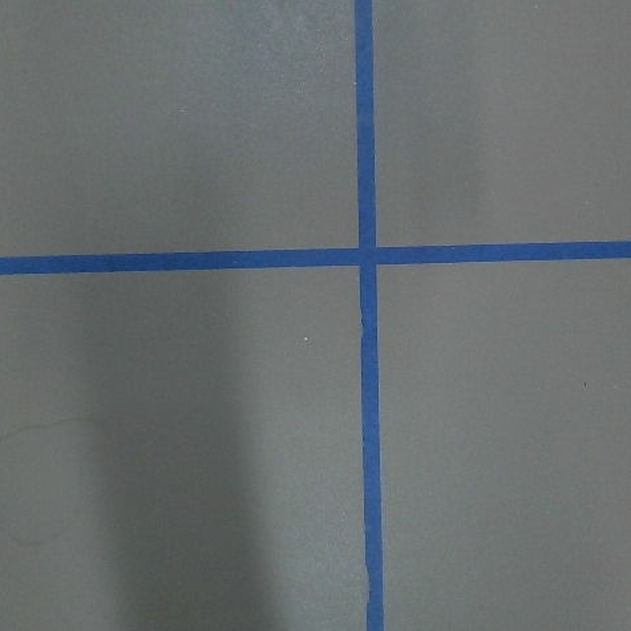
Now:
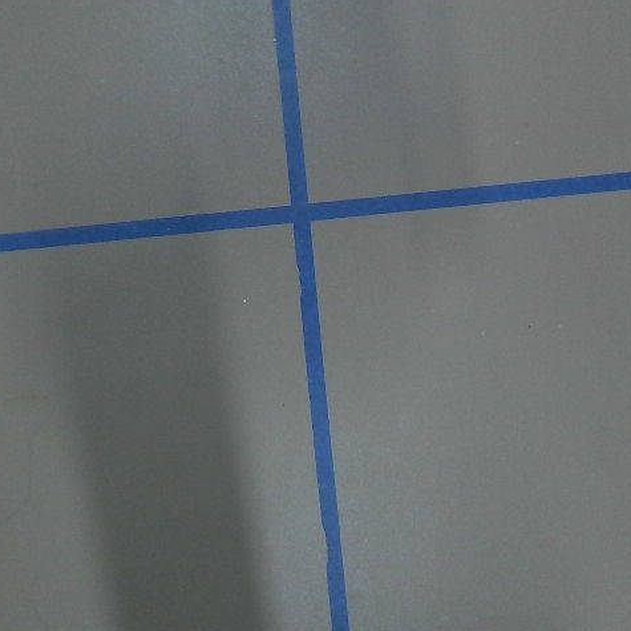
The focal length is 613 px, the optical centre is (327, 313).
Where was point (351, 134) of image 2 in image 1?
[423, 182]
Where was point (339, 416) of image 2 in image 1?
[390, 460]
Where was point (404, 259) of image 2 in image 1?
[466, 309]
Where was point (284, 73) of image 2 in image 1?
[362, 117]
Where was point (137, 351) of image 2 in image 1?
[193, 382]
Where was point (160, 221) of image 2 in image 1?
[226, 254]
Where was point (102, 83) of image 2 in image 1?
[179, 112]
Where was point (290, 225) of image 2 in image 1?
[356, 267]
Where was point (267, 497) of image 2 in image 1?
[312, 535]
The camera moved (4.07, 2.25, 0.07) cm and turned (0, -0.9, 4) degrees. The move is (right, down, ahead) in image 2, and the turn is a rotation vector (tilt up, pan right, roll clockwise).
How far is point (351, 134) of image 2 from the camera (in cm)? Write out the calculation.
In image 1: (423, 182)
Lens distortion: small
With the camera's turn undone = (423, 182) rotated by (0, 0.9, -4) degrees = (423, 175)
Disparity in x = 423 − 351 = 72 px
Pixels from centre = 423 − 327 = 96 px
Depth = (focal length × move right − pixels from centre × move ahead) / disparity = (613 × 4.07 − 96 × 0.07) / 72 = (2494.91 − 6.72) / 72 = 2488.19 / 72 = 34.6 cm
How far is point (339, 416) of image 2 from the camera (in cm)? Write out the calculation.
In image 1: (390, 460)
Lens distortion: small
With the camera's turn undone = (390, 460) rotated by (0, 0.9, -4) degrees = (410, 455)
Disparity in x = 410 − 339 = 71 px
Pixels from centre = 410 − 327 = 83 px
Depth = (focal length × move right − pixels from centre × move ahead) / disparity = (613 × 4.07 − 83 × 0.07) / 71 = (2494.91 − 5.81) / 71 = 2489.1 / 71 = 35.1 cm
